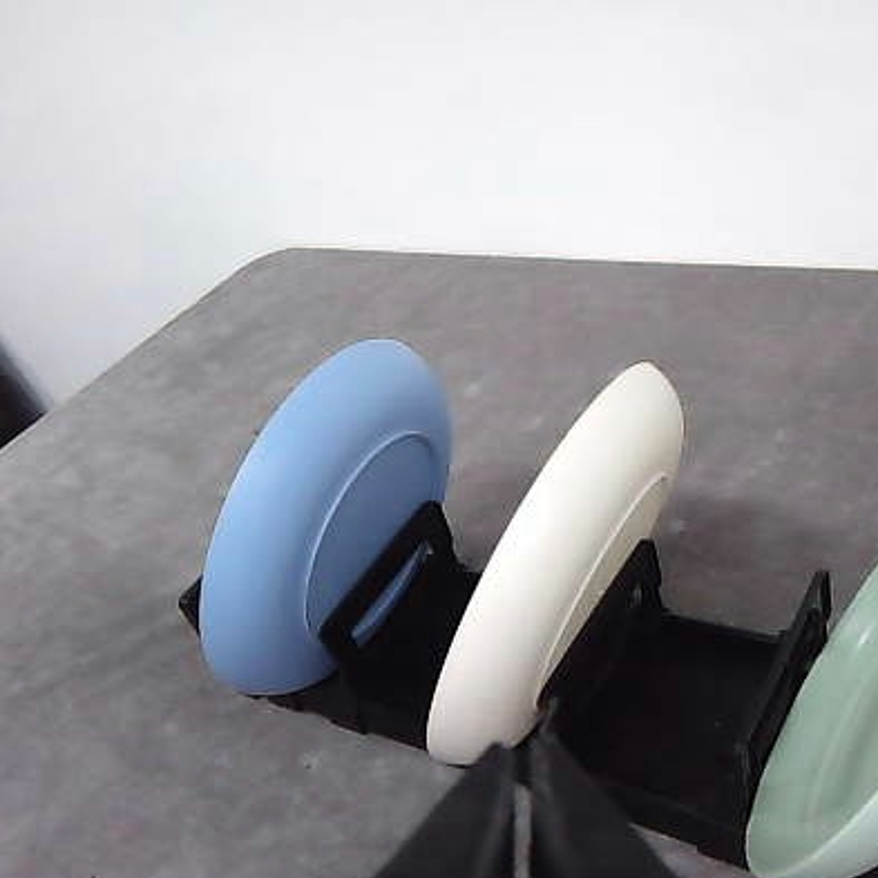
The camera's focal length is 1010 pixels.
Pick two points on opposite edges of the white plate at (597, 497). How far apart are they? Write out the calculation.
True size ≈ 16.3 cm
Edges: (439, 758), (668, 383)
Size in pixels = √((668 − 439)² + (758 − 383)²) = 439 px
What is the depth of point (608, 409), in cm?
35.4
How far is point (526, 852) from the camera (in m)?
0.411
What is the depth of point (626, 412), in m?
0.354
